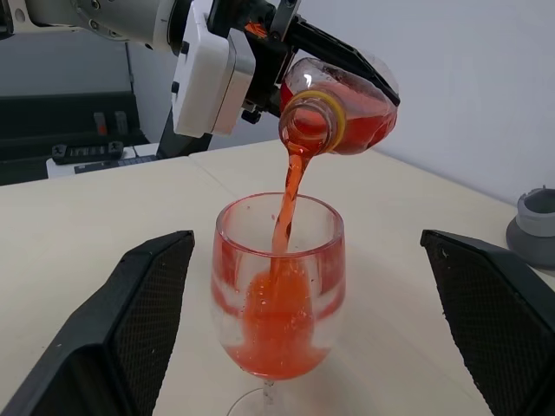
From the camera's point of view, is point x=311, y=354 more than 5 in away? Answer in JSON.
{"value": true}

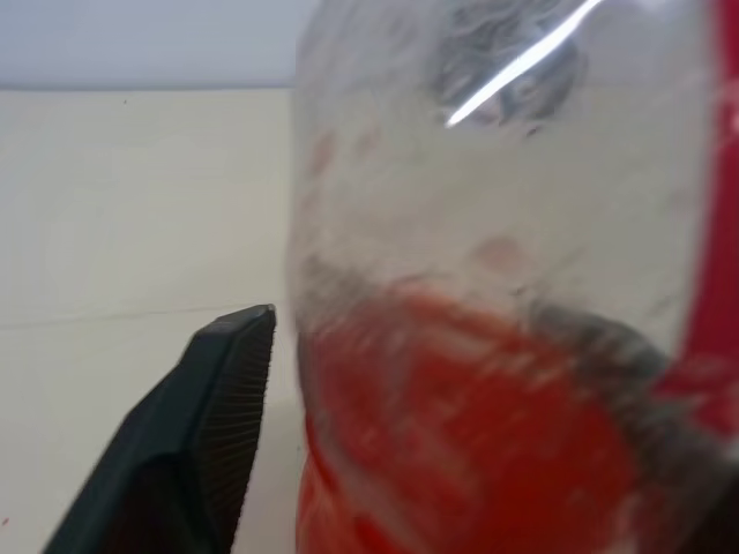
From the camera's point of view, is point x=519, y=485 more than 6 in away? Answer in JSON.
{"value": false}

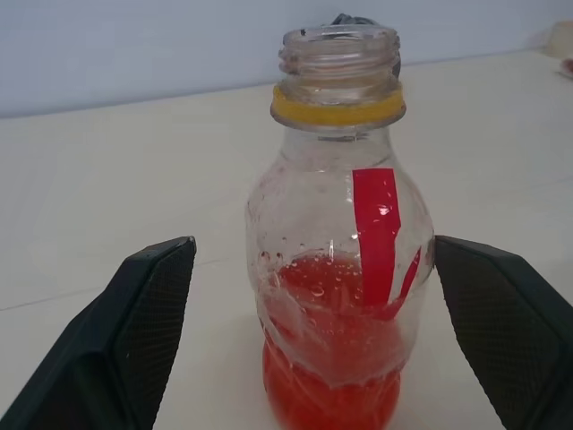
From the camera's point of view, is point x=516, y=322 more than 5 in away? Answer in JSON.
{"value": false}

